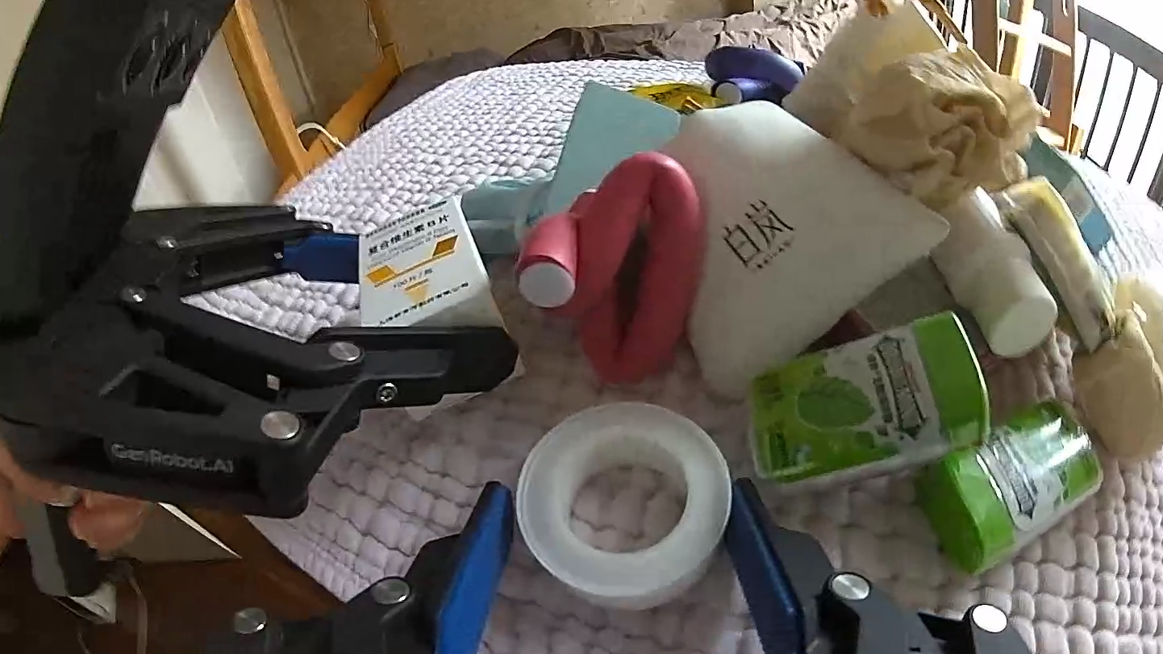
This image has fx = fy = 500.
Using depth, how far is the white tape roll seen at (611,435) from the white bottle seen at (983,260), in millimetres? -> around 120 mm
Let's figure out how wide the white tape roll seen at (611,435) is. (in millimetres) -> around 51 mm
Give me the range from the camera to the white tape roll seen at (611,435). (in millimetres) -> around 128 mm
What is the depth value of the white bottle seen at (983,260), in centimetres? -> around 11.6 cm
